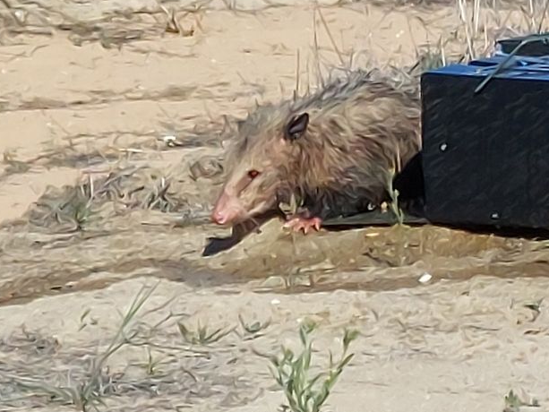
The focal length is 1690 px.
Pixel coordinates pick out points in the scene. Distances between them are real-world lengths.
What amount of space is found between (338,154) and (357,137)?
96 mm

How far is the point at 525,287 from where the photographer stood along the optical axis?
518 centimetres

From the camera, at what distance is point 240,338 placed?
4.93 meters

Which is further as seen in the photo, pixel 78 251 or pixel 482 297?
pixel 78 251

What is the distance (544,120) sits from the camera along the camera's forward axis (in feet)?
17.5

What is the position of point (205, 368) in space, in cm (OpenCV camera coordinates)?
(-19, 45, 466)

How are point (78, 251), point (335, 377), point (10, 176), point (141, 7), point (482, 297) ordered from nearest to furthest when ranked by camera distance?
point (335, 377), point (482, 297), point (78, 251), point (10, 176), point (141, 7)

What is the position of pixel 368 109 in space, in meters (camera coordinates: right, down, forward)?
(0.36, -0.37, 6.44)

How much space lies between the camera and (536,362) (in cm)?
457

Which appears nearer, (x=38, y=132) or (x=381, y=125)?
(x=381, y=125)

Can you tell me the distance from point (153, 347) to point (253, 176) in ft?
4.90

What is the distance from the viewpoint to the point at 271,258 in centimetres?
583

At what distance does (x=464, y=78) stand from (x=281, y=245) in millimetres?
948

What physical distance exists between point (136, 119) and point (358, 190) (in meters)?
2.15

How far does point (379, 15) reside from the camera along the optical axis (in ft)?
33.3

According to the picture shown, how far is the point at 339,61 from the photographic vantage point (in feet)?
29.2

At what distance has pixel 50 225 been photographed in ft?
21.3

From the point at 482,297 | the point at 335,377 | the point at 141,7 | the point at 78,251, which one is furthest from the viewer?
the point at 141,7

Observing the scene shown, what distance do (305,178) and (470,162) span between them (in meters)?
0.99

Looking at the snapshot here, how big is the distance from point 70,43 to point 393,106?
379 centimetres

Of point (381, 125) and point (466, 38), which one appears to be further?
point (466, 38)

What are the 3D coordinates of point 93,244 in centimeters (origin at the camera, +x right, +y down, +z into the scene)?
(-65, 14, 613)

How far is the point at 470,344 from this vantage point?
187 inches
